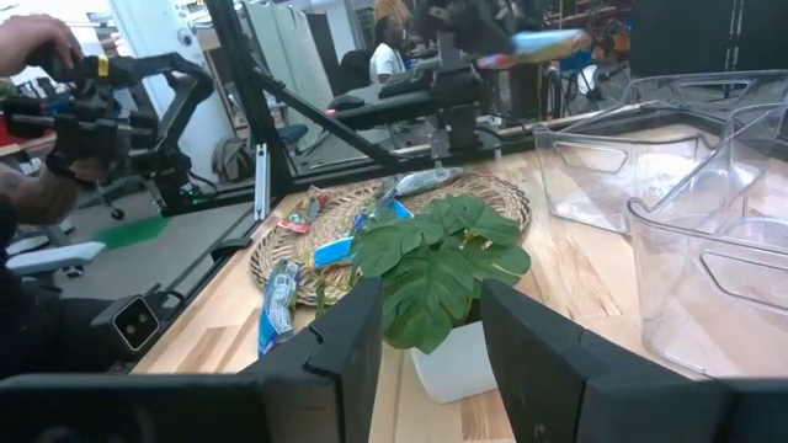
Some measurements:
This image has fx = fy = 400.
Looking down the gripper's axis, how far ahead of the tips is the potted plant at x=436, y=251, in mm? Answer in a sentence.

Looking down the gripper's axis, the fingertips are behind the potted plant at x=436, y=251 by 101 millimetres.

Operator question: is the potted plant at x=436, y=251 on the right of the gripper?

Yes

